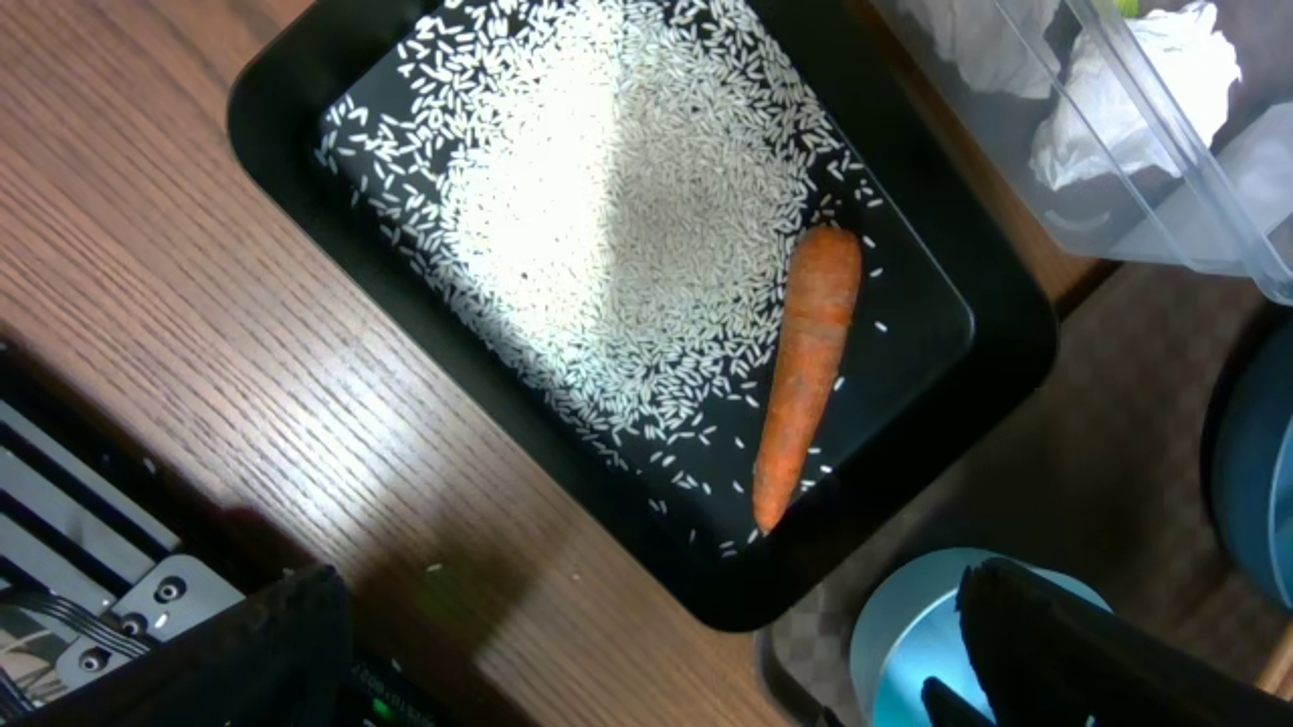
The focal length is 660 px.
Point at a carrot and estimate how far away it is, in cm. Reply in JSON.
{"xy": [823, 283], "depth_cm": 25.2}
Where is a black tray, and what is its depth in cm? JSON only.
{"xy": [940, 384], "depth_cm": 29.5}
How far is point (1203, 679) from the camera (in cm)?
6.0
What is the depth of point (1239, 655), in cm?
35.2
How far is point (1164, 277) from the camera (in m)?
0.303
